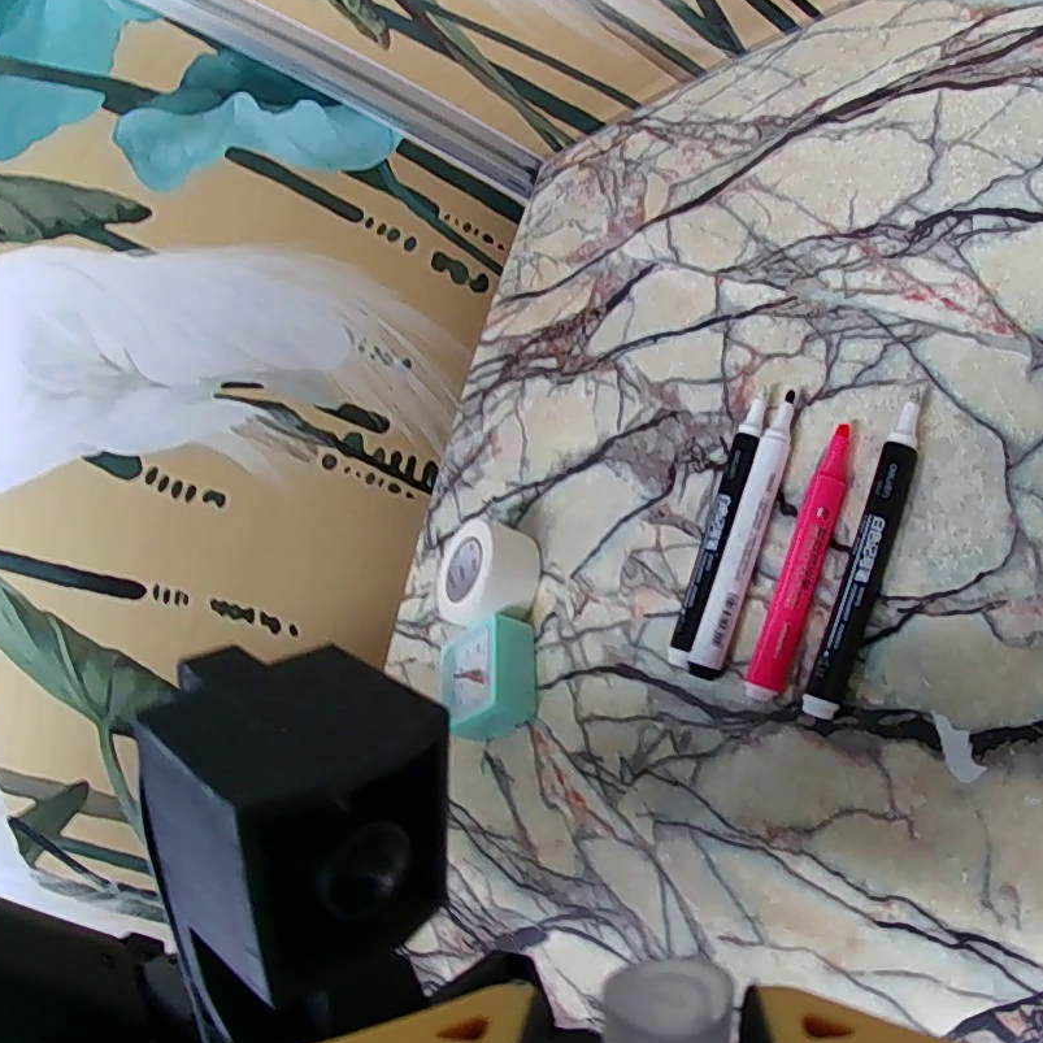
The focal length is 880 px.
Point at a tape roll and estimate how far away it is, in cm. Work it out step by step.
Pixel: (485, 566)
Opposite edges: (477, 623), (501, 523)
Apparent size = sqrt((501 - 477)**2 + (623 - 523)**2) = 103 px
Physical size ~ 6.2 cm
Distance = focal length * physical size / apparent size = 880 * 6.2 / 103 = 53.0 cm
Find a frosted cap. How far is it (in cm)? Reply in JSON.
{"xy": [668, 1042], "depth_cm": 8.4}
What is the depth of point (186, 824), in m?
0.104
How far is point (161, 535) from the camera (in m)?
0.619
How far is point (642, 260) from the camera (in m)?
0.557
